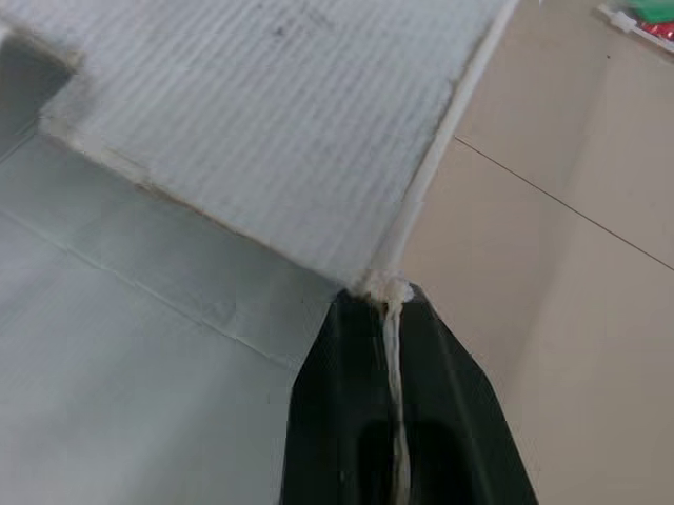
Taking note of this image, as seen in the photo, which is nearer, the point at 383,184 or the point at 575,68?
the point at 383,184

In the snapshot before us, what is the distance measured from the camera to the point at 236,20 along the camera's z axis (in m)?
0.07

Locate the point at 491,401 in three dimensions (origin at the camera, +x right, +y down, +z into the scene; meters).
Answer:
(0.023, 0.022, 0.063)

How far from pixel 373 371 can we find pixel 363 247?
0.067ft

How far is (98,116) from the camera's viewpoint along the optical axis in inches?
2.50

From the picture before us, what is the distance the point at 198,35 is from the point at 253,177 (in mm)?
30

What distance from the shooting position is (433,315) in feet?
0.24

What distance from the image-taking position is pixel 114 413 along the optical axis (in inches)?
4.62

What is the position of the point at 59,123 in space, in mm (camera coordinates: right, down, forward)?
(-44, -21, 64)

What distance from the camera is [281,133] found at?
0.213ft

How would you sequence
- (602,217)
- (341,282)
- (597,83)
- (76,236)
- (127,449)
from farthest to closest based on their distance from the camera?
(597,83) > (602,217) > (76,236) > (127,449) > (341,282)

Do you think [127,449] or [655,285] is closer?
[127,449]

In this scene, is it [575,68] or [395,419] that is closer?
[395,419]

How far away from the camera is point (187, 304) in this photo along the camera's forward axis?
0.432ft

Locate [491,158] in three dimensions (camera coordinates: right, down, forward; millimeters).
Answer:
(64, -41, 174)

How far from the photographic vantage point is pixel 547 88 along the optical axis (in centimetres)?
19.6

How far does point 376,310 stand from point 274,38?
0.169 ft

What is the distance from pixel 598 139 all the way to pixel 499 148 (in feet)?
0.16

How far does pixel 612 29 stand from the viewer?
8.73 inches

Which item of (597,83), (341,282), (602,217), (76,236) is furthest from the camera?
(597,83)

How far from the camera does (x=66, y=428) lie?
0.12 m

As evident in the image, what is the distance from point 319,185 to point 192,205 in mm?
19
